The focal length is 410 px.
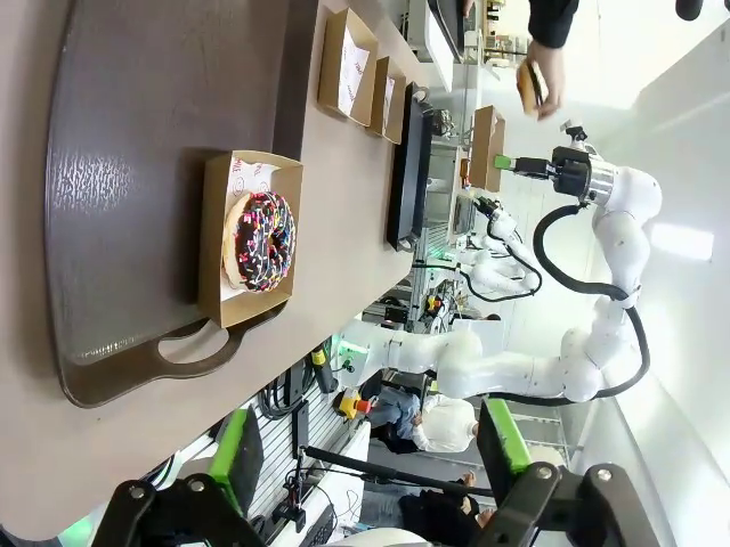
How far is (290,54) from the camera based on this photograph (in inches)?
15.27

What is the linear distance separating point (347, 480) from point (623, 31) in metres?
5.042

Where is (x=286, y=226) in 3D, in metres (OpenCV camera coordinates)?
(-0.074, -0.050, 0.388)

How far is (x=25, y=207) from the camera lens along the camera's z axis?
17.0cm

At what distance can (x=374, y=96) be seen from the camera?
64.5 cm

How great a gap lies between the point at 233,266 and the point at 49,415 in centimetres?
19.1

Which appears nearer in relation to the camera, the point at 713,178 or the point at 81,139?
the point at 81,139

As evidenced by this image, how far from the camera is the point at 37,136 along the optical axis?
167mm

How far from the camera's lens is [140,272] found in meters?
0.270

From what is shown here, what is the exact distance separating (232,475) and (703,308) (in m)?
3.192

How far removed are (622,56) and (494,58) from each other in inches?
60.56

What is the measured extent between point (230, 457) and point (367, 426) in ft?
4.550

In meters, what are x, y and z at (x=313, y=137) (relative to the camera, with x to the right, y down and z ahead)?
(-0.066, -0.180, 0.502)

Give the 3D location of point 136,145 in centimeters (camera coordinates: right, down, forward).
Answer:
(-15.6, -9.2, 24.3)

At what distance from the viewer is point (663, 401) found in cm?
252.5

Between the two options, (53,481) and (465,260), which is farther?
(465,260)

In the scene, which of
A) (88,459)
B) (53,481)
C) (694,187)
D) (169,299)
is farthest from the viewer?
(694,187)

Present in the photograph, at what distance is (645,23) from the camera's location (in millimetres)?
3208

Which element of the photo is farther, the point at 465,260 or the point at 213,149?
the point at 465,260

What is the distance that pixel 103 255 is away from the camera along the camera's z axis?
0.769 ft

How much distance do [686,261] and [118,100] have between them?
3.509 metres

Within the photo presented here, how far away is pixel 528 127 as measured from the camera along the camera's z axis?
4195 millimetres

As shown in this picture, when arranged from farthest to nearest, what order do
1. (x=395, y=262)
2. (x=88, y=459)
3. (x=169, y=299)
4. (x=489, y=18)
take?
(x=489, y=18), (x=395, y=262), (x=169, y=299), (x=88, y=459)
